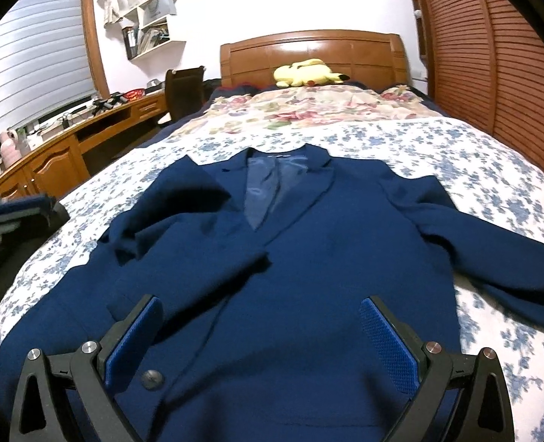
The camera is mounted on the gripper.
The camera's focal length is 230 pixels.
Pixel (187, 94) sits 126.2 cm from the camera.
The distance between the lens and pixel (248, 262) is 22.0 cm.
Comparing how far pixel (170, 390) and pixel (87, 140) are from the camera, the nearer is pixel (170, 390).
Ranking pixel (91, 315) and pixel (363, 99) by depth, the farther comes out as pixel (363, 99).
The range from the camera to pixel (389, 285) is 18.2 cm.
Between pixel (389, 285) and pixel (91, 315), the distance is 30.3 cm.
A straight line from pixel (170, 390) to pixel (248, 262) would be 13.7 cm long.
